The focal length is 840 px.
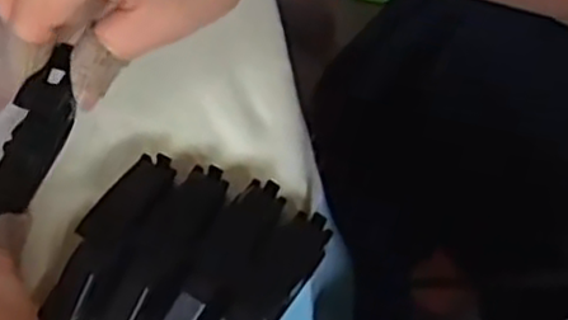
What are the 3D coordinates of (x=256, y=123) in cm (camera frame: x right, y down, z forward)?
(-1.2, -1.5, 35.0)

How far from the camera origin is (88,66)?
327mm

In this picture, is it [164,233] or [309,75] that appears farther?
[309,75]

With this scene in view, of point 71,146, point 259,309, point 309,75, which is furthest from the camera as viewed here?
point 309,75

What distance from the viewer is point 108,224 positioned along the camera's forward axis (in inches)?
12.34

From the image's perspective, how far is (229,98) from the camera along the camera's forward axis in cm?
35.3

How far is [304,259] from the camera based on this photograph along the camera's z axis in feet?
1.051

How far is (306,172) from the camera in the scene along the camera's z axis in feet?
1.140

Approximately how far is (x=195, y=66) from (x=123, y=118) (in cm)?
3.7

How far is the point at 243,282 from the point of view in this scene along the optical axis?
0.307 m

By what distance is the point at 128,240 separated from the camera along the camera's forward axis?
1.020 ft

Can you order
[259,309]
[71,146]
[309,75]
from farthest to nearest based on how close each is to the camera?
[309,75], [71,146], [259,309]

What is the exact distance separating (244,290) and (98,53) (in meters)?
0.107

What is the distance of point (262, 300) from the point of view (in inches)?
12.13

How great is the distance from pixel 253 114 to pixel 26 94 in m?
0.092

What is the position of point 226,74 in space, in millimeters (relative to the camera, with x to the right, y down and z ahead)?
(-24, -36, 356)

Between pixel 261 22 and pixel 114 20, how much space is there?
7.3 centimetres

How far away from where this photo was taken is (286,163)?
0.345m

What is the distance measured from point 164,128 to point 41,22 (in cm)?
6.9

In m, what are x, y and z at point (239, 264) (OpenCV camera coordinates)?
(-0.016, 0.038, 0.310)

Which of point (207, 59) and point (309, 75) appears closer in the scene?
point (207, 59)

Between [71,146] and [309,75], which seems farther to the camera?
[309,75]
